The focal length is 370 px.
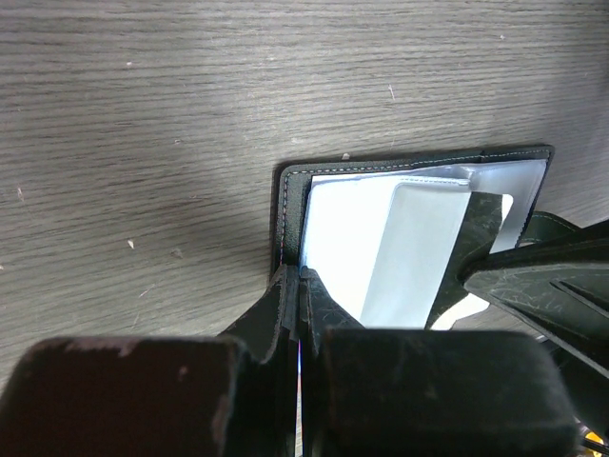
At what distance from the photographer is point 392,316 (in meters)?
0.18

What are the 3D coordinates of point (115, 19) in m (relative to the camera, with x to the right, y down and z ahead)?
(-0.047, -0.052, 0.091)

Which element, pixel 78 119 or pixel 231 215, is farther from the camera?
pixel 231 215

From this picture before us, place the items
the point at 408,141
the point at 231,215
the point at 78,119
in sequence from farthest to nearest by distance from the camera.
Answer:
the point at 408,141 > the point at 231,215 > the point at 78,119

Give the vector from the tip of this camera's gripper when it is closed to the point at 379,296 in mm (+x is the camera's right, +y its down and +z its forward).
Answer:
(38, 12, 24)

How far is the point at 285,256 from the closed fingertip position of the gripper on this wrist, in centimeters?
0.9

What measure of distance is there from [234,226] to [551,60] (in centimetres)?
16.0

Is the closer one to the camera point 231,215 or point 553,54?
point 231,215

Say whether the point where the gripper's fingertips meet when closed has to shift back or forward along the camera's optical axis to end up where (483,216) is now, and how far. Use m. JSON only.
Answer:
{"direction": "forward", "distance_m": 0.019}

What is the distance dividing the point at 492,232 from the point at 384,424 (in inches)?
6.45

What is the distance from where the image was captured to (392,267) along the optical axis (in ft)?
0.55

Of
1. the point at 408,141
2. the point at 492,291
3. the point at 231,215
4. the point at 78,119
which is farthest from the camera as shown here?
the point at 492,291

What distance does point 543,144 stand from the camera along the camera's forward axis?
0.19 meters

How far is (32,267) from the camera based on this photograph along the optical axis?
108mm

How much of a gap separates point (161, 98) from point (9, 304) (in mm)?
76

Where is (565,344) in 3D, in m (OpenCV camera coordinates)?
(0.120, 0.052, 0.170)

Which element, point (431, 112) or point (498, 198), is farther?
point (498, 198)

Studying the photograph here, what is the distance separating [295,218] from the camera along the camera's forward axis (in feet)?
0.46

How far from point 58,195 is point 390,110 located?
4.46 inches

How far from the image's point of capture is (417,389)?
0.03 meters

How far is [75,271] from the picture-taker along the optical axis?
0.12m

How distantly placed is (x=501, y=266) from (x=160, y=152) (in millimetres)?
146

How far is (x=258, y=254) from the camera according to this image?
14.4 cm

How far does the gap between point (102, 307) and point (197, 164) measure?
5.9cm

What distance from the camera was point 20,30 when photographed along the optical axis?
0.08 meters

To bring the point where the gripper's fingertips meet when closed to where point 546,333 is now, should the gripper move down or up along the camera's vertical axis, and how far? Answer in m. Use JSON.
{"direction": "down", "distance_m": 0.030}

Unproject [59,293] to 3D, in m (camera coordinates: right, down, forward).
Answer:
(-0.077, 0.020, 0.116)
